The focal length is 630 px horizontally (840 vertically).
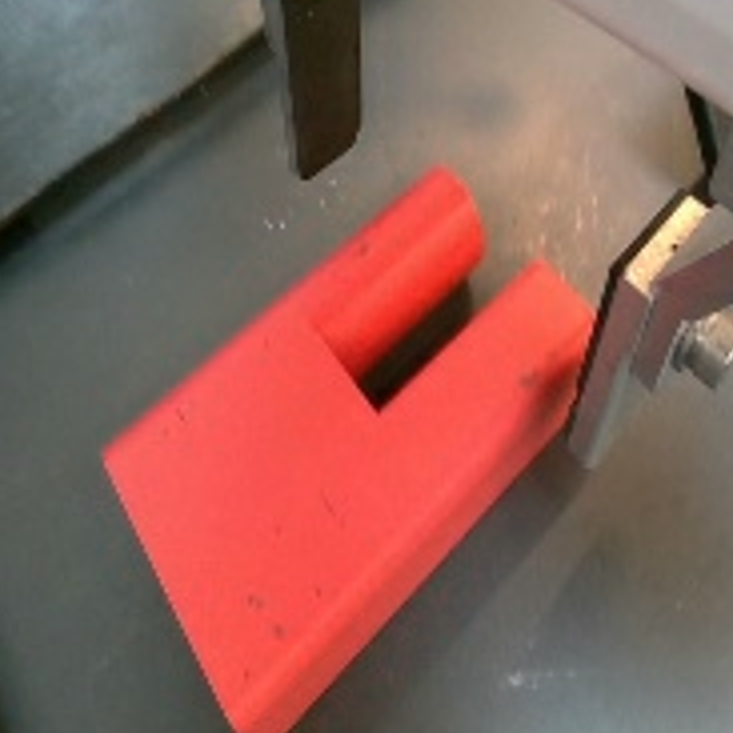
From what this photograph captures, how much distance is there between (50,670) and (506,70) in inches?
7.56

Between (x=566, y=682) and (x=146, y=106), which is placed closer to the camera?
(x=566, y=682)

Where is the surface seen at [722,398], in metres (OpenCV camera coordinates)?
(0.091, 0.006, 0.154)

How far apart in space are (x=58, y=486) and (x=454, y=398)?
0.104 meters

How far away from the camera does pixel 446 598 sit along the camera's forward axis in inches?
5.52

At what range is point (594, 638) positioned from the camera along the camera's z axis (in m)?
0.132

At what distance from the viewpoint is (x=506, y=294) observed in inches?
5.77

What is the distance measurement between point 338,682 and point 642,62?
184mm

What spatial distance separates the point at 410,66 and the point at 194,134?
3.05 inches

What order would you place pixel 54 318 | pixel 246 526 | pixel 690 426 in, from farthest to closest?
pixel 54 318 → pixel 690 426 → pixel 246 526

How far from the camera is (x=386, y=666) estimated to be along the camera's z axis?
13.5 cm

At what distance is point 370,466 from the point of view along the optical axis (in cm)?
13.0

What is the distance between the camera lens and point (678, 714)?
0.124m

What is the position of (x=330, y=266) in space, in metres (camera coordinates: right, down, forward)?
(-0.009, -0.018, 0.156)

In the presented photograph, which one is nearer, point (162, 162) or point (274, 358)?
point (274, 358)

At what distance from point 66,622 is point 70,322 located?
2.75 inches

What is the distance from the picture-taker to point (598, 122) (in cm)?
20.3

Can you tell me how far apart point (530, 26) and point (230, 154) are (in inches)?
4.47

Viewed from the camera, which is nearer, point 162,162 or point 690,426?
point 690,426

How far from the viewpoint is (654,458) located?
149 millimetres

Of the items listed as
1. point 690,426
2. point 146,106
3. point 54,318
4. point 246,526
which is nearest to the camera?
point 246,526

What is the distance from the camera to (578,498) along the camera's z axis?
0.147m

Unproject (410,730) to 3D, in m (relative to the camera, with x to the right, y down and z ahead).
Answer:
(0.009, 0.057, 0.129)
